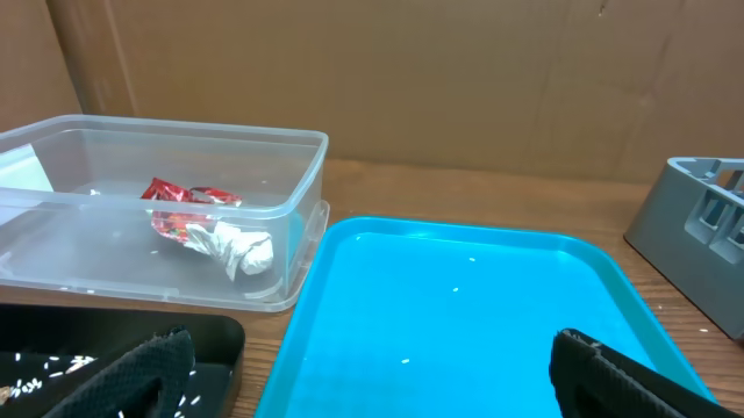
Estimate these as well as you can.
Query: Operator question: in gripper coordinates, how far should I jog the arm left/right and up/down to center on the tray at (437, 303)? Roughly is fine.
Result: To center the tray at (437, 303) on the tool axis, the gripper moves 0.06 metres right and 0.15 metres down.
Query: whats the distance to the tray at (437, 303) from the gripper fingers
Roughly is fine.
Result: From the end effector fingertips to the tray at (437, 303) it is 0.26 metres.
